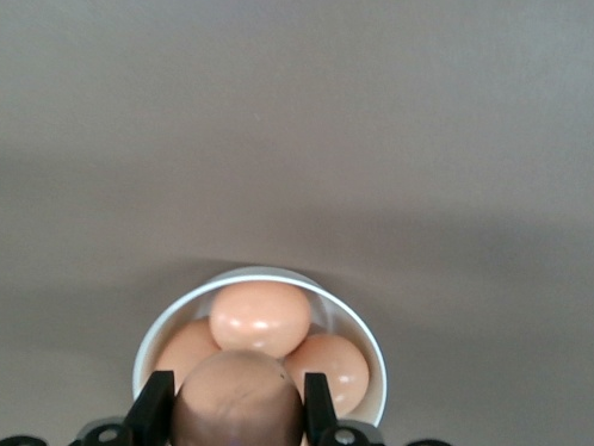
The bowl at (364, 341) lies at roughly 229 mm from the camera.
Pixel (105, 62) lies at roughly 213 mm from the camera.
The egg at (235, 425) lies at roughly 127 mm from the camera.
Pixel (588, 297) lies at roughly 258 mm from the camera.
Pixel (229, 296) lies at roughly 204 mm from the camera.
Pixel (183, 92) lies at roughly 219 mm from the camera.
